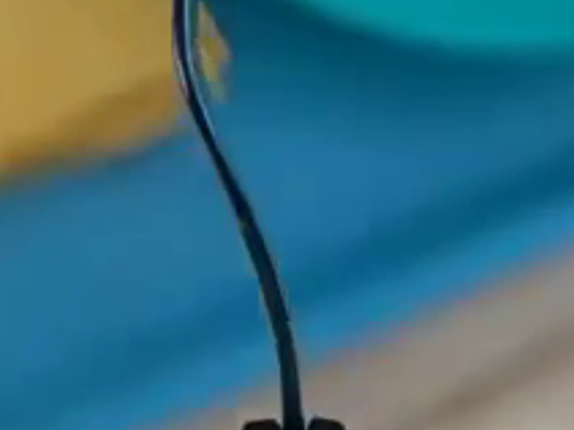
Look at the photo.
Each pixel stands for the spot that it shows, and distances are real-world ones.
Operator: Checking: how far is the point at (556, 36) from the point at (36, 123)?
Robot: 4.8 in.
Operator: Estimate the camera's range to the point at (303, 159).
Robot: 9.0 in.
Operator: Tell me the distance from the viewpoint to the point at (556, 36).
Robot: 8.6 in.
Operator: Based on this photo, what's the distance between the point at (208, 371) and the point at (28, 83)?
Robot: 3.0 in.
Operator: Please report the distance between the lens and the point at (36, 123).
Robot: 7.5 in.
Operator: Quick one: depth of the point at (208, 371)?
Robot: 7.6 in.
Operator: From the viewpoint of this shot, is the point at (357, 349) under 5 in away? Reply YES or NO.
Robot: NO.
